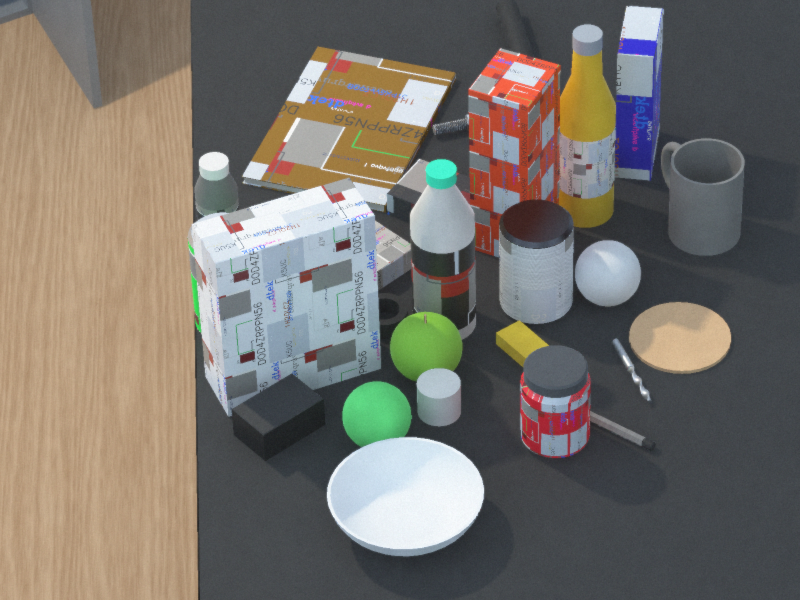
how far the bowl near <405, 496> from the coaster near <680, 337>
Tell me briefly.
It's about 35 cm.
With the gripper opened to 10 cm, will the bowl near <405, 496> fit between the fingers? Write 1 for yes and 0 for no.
0
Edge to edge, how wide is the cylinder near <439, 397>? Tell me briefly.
Just about 4 cm.
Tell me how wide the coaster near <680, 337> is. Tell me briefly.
I'd say 10 cm.
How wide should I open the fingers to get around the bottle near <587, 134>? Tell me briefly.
Probably around 6 cm.
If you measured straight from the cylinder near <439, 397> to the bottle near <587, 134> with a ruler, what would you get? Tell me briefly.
Approximately 34 cm.
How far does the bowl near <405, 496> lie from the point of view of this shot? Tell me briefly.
About 310 cm from the camera.
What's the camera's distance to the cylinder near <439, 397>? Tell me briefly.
315 cm from the camera.
